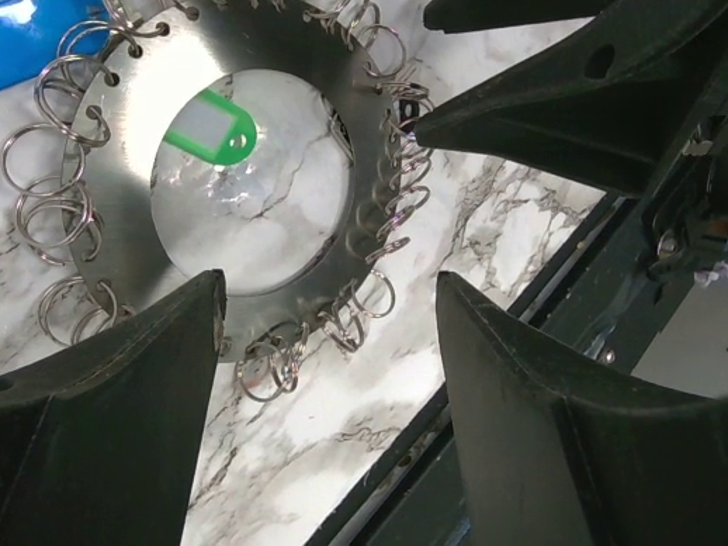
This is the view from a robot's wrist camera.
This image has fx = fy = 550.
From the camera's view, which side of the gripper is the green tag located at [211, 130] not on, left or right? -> right
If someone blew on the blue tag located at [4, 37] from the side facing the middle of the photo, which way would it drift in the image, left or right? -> left
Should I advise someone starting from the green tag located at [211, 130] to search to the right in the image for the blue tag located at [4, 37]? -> no
